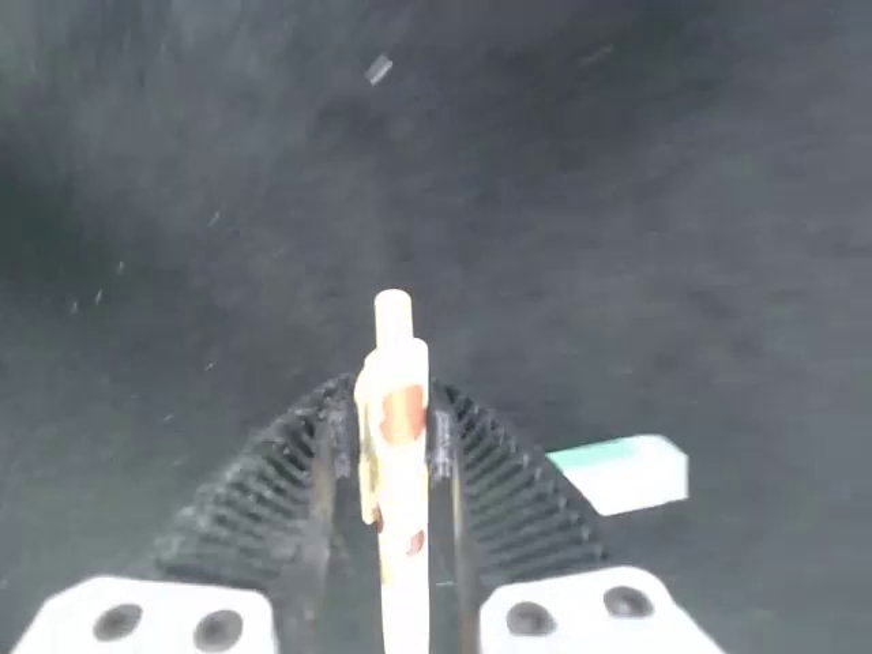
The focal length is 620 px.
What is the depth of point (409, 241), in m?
0.188
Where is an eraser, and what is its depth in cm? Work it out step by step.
Location: (634, 473)
Endpoints: (615, 440), (629, 511)
Apparent span = sqrt((629 - 615)^2 + (511 - 440)^2) = 72 px
Actual span ≈ 2.4 cm
Depth = focal length * actual span / apparent span = 620 * 2.4 / 72 = 20.7 cm
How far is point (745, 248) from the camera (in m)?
0.201
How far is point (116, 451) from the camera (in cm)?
18.8
